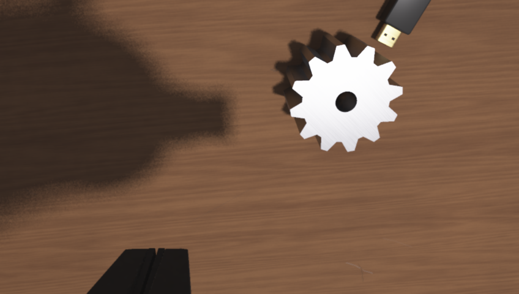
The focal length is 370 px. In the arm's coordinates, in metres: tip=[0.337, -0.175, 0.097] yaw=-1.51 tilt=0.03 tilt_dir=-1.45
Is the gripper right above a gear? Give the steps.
Gear: at (335, 78)
Spot straight below the gripper: (192, 132)
Offset right in the picture ~ 0.055 m
Offset up in the picture ~ 0.031 m
Picture right, in the arm's axes = (cos(yaw), sin(yaw)) = (cos(-1.51), sin(-1.51)) = (0.061, -0.998)
Picture up, in the arm's axes = (-sin(yaw), cos(yaw)) = (0.998, 0.061)
Move = offset right * picture right + offset up * picture up = 0.055 * (0.061, -0.998) + 0.031 * (0.998, 0.061) = (0.034, -0.053) m
New position = tip + move = (0.337, -0.175) + (0.034, -0.053) = (0.371, -0.228) m
Distance to move = sqrt(0.034**2 + (-0.053)**2) = 0.063 m
Lined up (within 0.02 m)? 0.063 >= 0.02, so no
